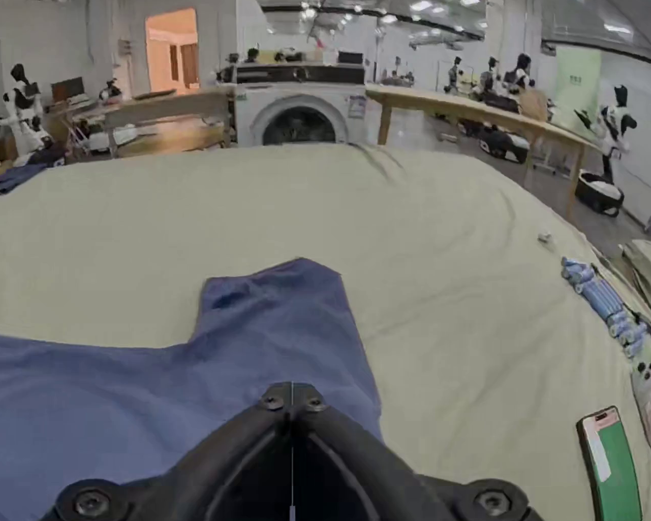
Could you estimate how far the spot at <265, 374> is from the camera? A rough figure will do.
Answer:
About 0.2 metres from the camera.
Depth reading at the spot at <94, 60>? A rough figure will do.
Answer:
Around 3.4 metres.
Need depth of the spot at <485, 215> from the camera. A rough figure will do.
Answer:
Roughly 0.5 metres.
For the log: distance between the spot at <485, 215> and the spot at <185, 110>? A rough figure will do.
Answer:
The distance is about 1.4 metres.
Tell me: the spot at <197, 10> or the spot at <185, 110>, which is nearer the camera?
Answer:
That's the spot at <185, 110>.
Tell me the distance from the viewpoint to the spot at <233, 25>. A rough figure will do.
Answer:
Approximately 4.2 metres.
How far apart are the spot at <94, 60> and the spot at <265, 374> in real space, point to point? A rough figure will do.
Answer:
roughly 6.6 metres
